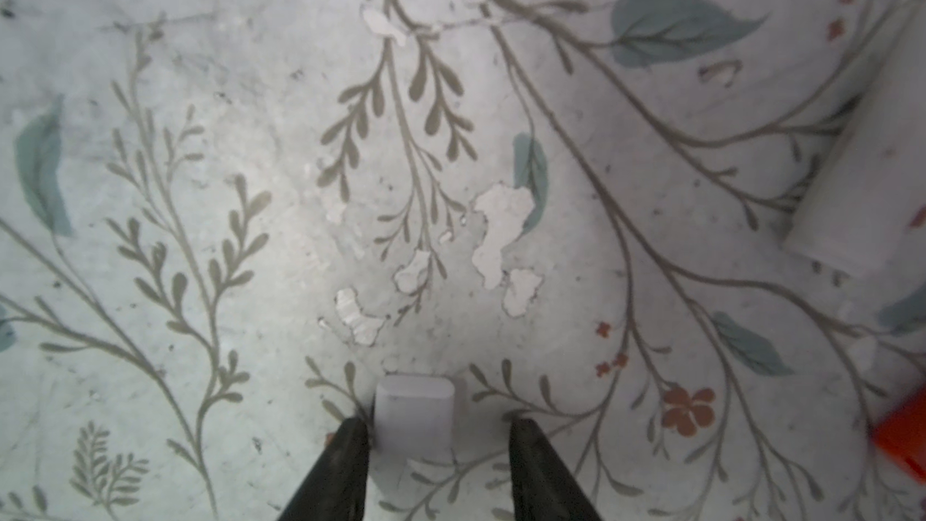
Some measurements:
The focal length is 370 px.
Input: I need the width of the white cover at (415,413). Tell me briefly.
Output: It measures about 2.1 centimeters.
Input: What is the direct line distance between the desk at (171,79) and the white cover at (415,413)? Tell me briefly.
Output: They're about 8.9 centimeters apart.
